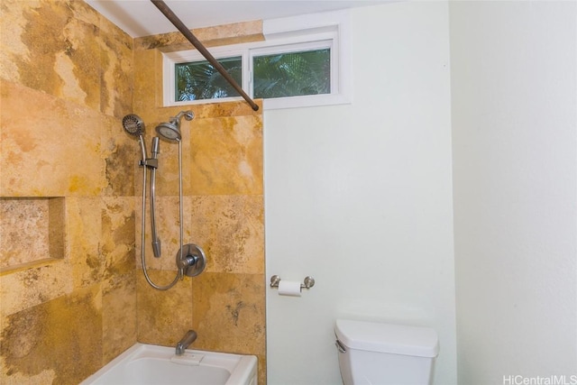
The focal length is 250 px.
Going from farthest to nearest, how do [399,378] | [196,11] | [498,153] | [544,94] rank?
[196,11] → [399,378] → [498,153] → [544,94]

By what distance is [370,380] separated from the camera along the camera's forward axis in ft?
3.84

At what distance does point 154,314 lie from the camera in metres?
1.56

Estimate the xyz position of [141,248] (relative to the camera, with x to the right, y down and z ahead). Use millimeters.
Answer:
(-941, 357, 1581)

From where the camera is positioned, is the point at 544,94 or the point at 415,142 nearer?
the point at 544,94

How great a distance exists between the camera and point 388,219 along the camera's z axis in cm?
135

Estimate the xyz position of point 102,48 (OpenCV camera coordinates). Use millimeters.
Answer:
(-1046, -811, 1393)

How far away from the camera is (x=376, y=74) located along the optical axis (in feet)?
4.47

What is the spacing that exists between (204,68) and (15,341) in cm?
164

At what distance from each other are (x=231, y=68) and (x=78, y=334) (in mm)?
1698

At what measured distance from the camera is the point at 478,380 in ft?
3.53

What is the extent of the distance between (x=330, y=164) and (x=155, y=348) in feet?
5.15

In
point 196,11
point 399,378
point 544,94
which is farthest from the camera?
point 196,11

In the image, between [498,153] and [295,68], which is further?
[295,68]

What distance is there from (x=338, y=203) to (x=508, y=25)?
963mm

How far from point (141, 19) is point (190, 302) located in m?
1.71

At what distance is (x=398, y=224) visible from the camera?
1.34 m

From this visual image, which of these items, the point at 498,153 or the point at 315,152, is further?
the point at 315,152

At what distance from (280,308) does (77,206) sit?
3.95 ft

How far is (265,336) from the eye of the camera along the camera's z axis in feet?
4.76

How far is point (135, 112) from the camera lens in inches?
63.4

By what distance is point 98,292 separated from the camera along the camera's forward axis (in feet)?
4.43

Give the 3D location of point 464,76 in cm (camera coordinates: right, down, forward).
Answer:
(82, -54, 116)
